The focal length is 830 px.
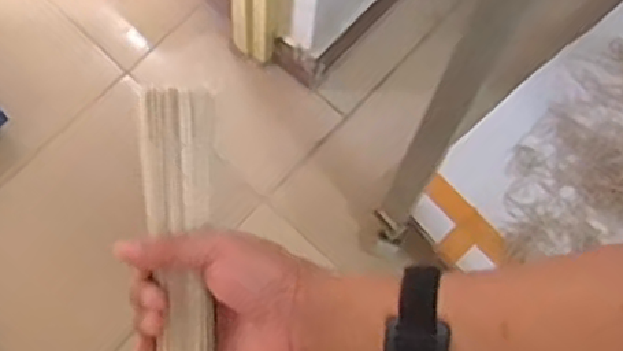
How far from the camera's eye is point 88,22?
169.0cm

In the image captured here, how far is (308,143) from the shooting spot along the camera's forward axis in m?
1.664

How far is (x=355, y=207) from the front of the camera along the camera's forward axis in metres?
1.633

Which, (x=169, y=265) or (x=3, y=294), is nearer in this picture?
(x=169, y=265)

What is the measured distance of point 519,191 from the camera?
1.514 meters

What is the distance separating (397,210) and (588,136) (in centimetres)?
39.0

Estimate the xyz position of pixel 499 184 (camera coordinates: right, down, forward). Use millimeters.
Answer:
(335, 16, 1515)

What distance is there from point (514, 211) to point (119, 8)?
88.2 centimetres

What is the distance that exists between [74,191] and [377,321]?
1247mm

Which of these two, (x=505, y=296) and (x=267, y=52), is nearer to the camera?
(x=505, y=296)

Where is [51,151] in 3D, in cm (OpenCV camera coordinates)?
(-51.3, -4.7, 161.8)

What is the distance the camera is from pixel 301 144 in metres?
1.659

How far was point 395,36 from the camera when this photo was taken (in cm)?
174.3

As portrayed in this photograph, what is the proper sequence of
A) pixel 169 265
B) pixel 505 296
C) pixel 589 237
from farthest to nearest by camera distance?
1. pixel 589 237
2. pixel 169 265
3. pixel 505 296

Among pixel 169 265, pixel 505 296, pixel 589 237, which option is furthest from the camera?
pixel 589 237

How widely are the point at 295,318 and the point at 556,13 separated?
165.6cm

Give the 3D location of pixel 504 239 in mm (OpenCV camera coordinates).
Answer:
(338, 112, 1484)

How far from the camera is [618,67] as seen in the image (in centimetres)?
160.5

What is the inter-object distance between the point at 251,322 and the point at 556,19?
1664 millimetres

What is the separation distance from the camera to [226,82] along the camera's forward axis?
1669 millimetres

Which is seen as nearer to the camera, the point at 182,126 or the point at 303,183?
the point at 182,126

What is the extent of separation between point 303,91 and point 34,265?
0.631 m

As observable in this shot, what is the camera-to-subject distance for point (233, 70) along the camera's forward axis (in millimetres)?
1681
